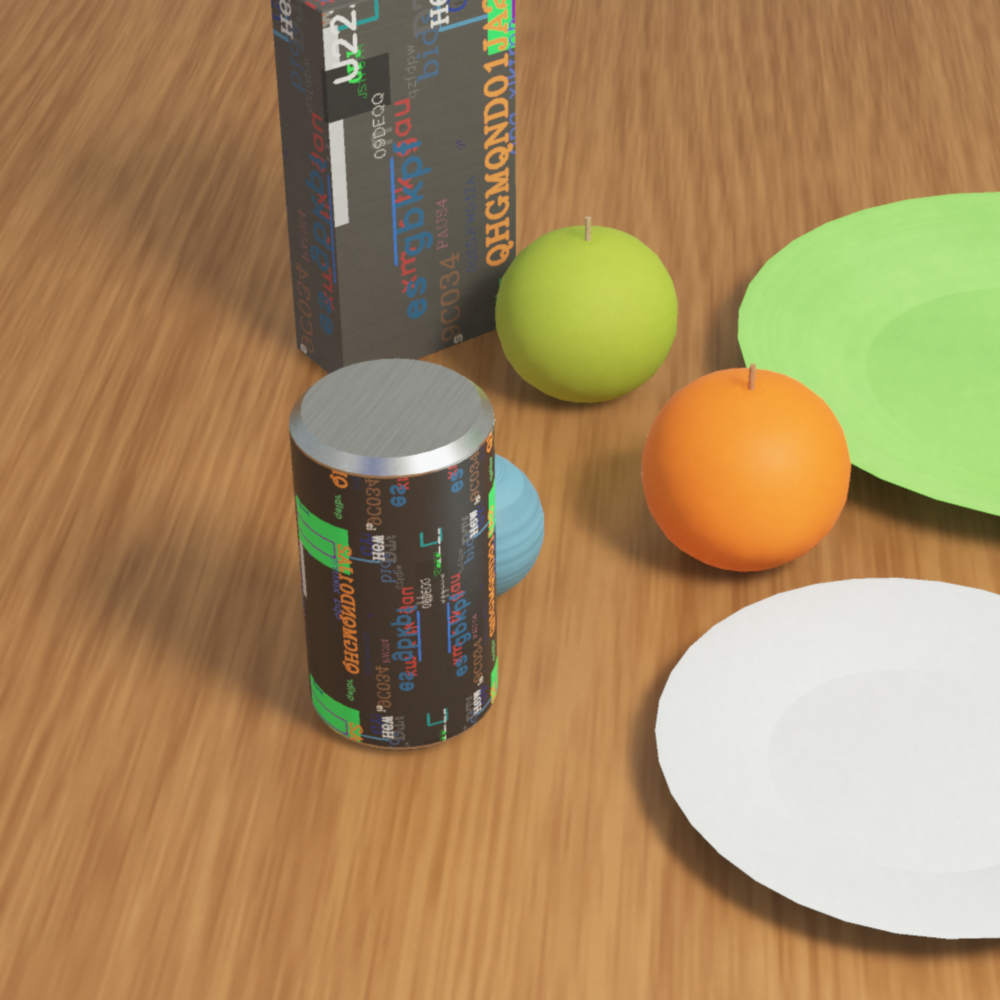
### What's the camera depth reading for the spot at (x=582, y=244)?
~86.9 cm

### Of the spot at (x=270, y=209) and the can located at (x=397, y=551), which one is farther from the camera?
the spot at (x=270, y=209)

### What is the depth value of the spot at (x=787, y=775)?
~70.8 cm

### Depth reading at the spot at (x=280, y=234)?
~102.5 cm

